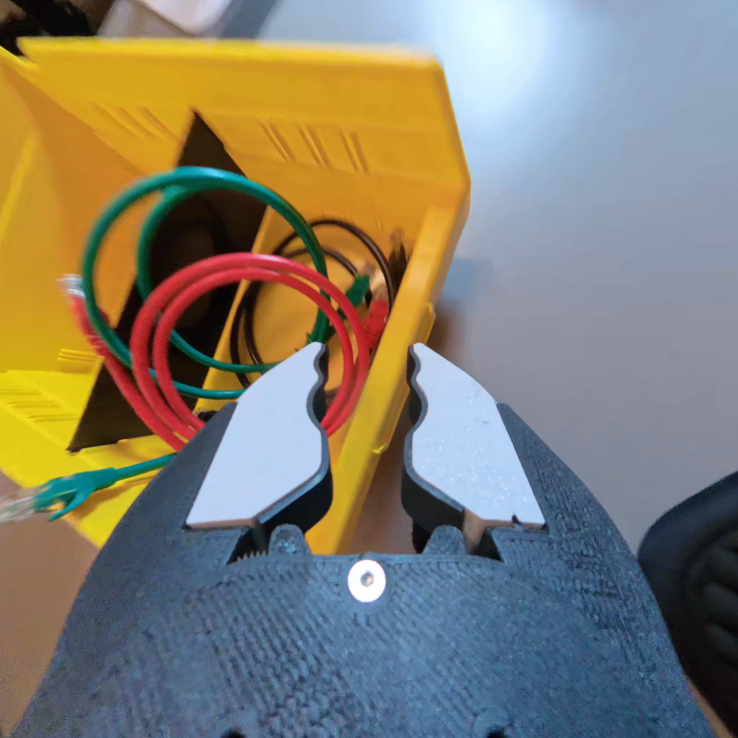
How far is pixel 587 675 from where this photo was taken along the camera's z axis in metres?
0.04

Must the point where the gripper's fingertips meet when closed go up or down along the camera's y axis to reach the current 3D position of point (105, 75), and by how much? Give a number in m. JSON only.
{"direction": "up", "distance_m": 0.152}

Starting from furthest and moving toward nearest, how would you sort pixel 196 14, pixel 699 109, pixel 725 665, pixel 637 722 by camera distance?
pixel 196 14
pixel 699 109
pixel 725 665
pixel 637 722

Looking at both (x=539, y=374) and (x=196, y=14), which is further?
(x=196, y=14)

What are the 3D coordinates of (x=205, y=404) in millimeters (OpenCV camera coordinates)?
(-117, 25, 221)

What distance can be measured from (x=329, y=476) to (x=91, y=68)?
0.25 metres

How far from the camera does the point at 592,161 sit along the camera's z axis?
181 mm

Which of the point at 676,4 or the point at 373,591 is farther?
the point at 676,4

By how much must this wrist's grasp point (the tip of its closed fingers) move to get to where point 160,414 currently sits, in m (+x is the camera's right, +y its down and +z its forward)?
(-0.106, 0.032, 0.014)

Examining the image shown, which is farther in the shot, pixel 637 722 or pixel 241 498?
pixel 241 498

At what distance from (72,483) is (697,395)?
296 mm

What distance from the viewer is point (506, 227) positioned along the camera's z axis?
19.2cm

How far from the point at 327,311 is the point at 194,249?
10.5 cm

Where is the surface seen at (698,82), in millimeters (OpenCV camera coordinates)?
(180, -156, 169)

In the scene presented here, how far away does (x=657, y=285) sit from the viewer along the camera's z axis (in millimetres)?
167

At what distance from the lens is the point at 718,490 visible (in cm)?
14.6

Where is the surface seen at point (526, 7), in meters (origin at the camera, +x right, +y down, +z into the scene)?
(0.101, -0.232, 0.199)

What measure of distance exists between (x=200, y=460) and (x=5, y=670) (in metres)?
0.42

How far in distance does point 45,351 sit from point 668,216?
17.19 inches

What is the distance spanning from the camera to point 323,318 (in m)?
0.19

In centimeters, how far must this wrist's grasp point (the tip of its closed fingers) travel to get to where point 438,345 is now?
7.0

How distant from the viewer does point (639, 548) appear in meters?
0.16

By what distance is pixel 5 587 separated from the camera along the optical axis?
28.2 cm

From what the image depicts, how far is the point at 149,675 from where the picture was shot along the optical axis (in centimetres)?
4.0

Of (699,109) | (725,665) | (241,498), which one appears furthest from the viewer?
(699,109)

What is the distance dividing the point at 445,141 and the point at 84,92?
0.23 meters

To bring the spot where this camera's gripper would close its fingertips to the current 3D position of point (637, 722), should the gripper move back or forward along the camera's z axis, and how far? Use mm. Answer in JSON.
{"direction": "back", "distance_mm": 107}
